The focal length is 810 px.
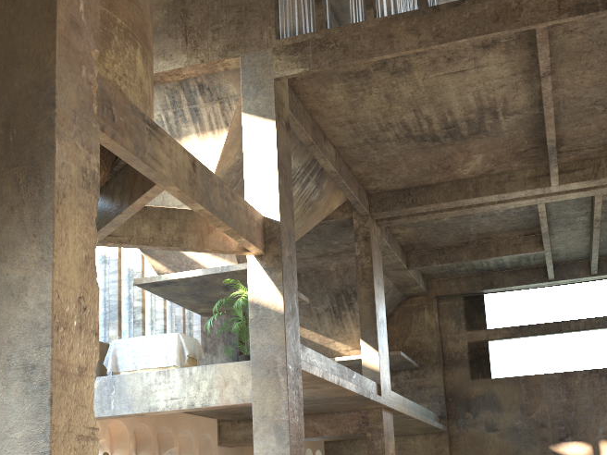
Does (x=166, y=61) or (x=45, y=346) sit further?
(x=166, y=61)

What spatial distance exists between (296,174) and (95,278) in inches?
463

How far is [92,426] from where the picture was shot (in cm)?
637

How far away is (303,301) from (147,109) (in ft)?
28.4

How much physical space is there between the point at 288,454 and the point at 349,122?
7.67 m

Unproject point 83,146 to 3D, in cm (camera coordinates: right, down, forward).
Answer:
(-182, -66, 701)

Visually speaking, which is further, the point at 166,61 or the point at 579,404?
the point at 579,404

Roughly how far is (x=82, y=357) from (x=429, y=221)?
17.8 m

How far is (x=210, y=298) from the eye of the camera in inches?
700

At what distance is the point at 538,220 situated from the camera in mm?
23632

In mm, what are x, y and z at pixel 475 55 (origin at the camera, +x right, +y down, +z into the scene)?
(3096, -3055, 15024)

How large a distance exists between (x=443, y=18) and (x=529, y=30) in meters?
1.72

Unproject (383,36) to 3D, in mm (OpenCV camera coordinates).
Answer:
(1335, -3121, 13920)

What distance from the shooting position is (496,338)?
92.8ft

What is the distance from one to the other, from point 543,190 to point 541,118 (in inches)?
113

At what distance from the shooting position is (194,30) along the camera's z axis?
1520 centimetres

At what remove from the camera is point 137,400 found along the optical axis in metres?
13.8

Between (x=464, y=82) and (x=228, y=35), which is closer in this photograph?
(x=228, y=35)

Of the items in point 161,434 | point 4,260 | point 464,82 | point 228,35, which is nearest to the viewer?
point 4,260

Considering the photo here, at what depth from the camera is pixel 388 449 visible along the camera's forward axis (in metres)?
19.3

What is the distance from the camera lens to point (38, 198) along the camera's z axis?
257 inches

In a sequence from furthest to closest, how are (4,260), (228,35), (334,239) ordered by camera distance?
(334,239) → (228,35) → (4,260)

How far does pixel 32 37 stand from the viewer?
7019 millimetres
